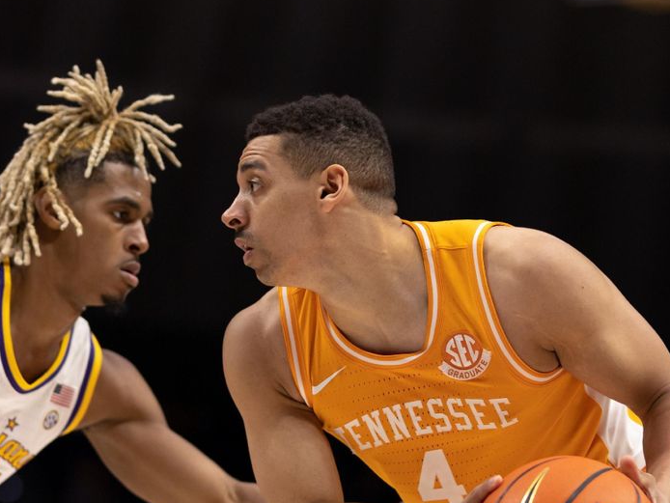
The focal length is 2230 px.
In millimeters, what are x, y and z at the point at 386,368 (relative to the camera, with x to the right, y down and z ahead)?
(139, 315, 5993)

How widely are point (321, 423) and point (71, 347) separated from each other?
1.78 metres

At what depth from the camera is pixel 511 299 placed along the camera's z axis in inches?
226

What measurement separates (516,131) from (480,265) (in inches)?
350

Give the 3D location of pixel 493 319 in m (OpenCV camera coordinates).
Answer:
(0.41, 0.17, 5.76)

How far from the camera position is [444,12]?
14252 mm

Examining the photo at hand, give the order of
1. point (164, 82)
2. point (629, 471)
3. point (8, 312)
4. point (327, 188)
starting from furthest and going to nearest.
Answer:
point (164, 82) → point (8, 312) → point (327, 188) → point (629, 471)

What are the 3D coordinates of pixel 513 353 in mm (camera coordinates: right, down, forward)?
(464, 267, 5797)

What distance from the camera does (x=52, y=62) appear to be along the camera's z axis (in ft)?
46.6

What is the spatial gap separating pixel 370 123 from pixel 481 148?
8655 millimetres

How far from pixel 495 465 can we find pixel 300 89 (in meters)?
8.51

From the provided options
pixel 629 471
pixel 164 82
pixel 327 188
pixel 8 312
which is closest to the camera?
pixel 629 471

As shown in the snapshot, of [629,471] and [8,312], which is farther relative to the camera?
[8,312]

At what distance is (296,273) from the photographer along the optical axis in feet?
19.5

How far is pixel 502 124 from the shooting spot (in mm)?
14700

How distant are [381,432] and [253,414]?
380mm

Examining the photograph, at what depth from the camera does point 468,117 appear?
14.8 m

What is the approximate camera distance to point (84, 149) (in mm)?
7941

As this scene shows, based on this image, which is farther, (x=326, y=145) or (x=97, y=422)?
(x=97, y=422)

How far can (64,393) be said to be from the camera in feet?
25.6

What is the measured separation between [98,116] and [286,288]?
1857 mm

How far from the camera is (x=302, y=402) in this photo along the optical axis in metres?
6.35

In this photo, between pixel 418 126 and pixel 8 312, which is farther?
pixel 418 126
